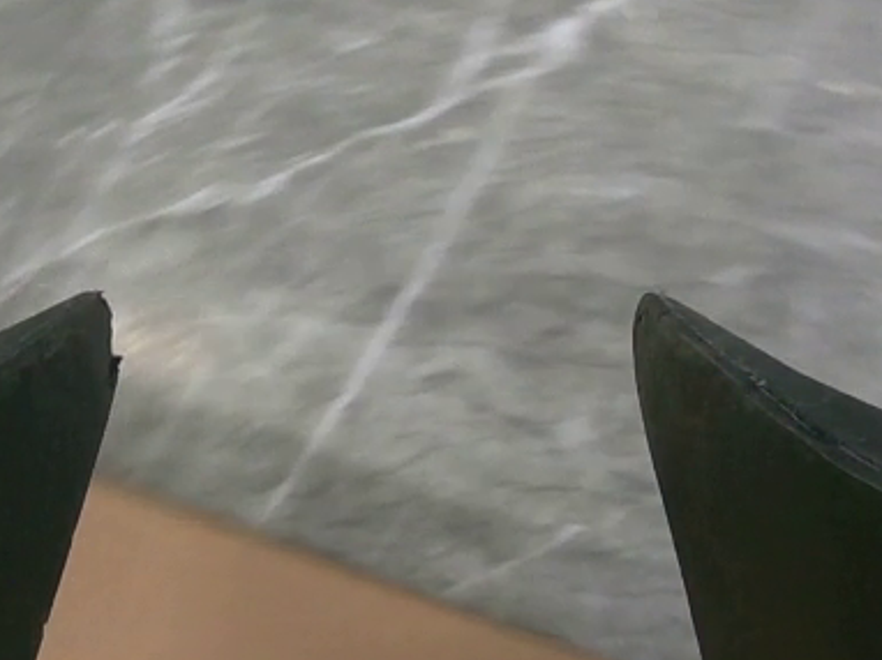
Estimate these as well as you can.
Relative to my fingers, the cardboard at column 204, row 642 is on my left.
